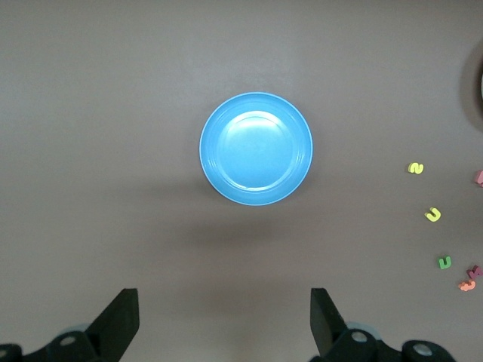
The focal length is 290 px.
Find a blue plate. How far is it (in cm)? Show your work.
Pixel: (256, 148)
Opposite edges: (199, 148), (313, 148)
Span in pixels = 313 - 199 = 114 px
True span ~ 19.8 cm
Distance from the camera = focal length * true span / span in pixels = 290 * 19.8 / 114 = 50.4 cm
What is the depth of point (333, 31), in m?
0.500
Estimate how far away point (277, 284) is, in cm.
58.2
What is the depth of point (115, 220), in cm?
54.3
